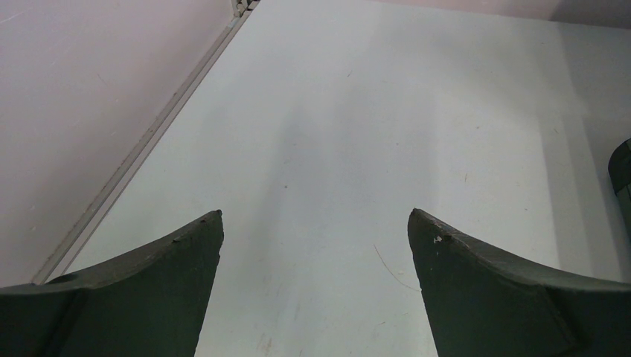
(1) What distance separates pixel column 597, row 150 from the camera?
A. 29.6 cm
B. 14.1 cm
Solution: A
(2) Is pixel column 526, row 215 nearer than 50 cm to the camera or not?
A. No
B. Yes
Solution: B
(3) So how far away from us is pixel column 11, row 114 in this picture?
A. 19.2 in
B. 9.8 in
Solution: B
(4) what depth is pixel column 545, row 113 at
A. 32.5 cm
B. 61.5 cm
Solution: A
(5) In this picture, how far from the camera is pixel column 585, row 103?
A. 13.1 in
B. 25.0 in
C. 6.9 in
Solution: A
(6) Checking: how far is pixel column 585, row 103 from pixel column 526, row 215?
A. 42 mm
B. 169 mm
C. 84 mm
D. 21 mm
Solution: B
